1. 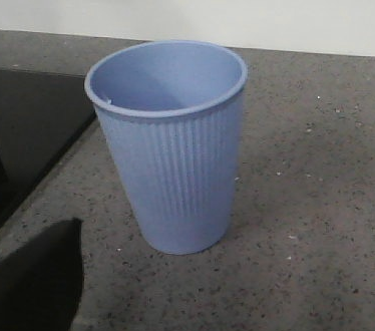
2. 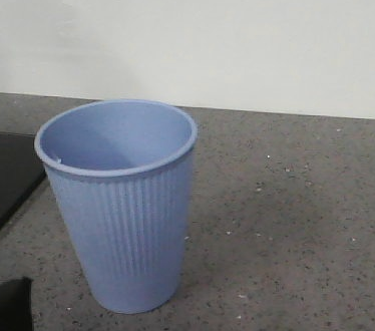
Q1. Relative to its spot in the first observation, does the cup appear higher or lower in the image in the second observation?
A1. Lower.

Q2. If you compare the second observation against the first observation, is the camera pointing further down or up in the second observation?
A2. Up.

